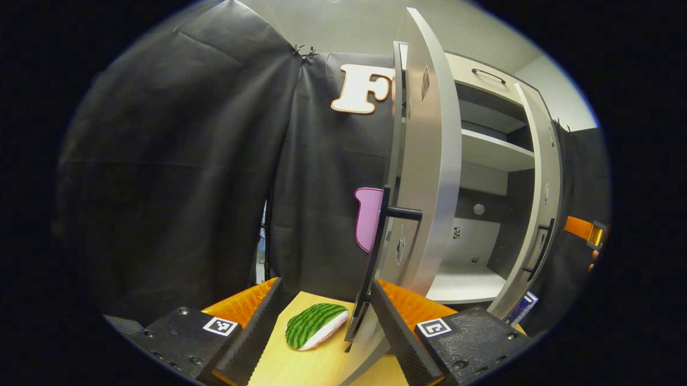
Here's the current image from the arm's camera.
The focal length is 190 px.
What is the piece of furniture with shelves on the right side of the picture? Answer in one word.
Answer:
Cabinet
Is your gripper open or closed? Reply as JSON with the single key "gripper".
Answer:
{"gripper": "open"}
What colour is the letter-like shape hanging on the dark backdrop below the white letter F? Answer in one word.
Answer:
Purple
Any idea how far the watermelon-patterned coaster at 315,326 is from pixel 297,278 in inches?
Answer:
about 14.9 inches
